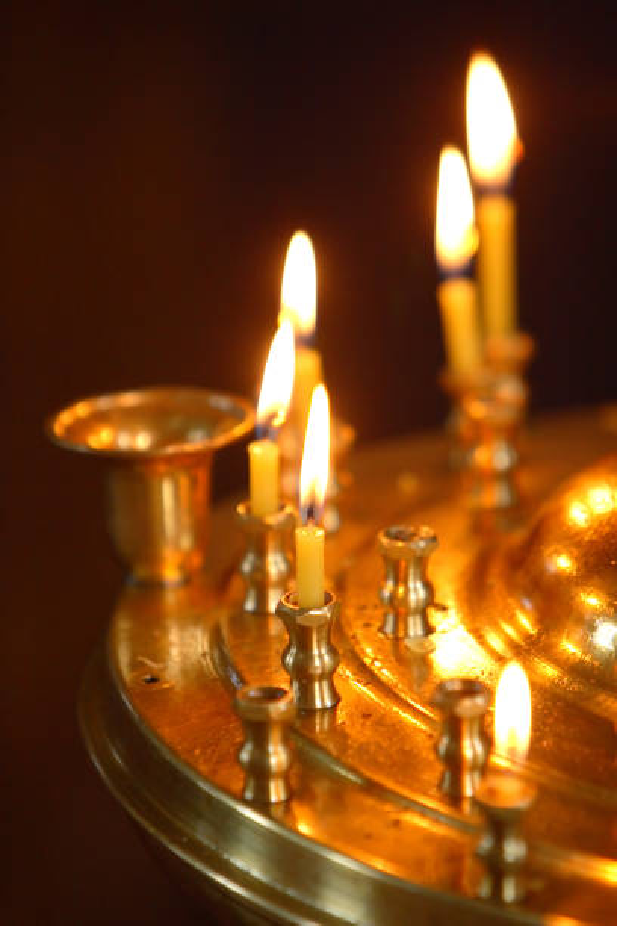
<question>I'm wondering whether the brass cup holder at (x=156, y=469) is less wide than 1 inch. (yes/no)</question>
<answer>No</answer>
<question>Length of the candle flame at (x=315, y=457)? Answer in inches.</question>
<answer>Somewhere around 1.0 inches.</answer>
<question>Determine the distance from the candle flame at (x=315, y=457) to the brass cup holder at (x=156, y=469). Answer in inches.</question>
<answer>It comes to 2.4 inches.</answer>
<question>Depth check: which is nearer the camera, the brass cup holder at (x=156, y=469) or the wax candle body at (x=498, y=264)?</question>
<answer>The closer one is the brass cup holder.</answer>
